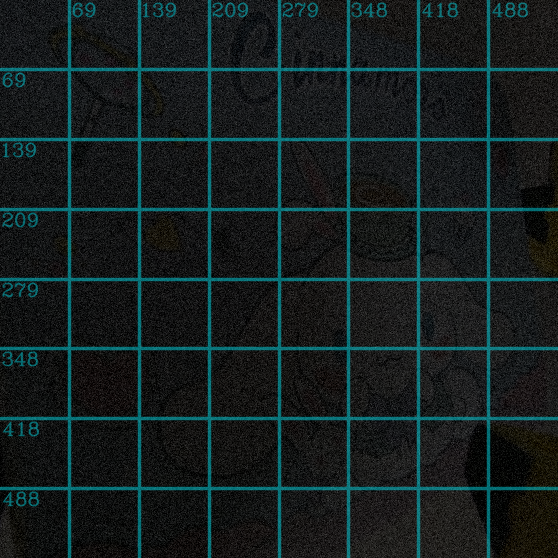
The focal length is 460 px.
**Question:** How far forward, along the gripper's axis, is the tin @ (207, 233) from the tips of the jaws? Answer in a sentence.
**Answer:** In the gripper's forward direction, the gap from the tips to the tin @ (207, 233) measures 1.7 cm.

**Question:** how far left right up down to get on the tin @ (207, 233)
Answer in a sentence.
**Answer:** For a straight-on approach to the tin @ (207, 233), shift the end effector 0.6 cm left and 4.0 cm up.

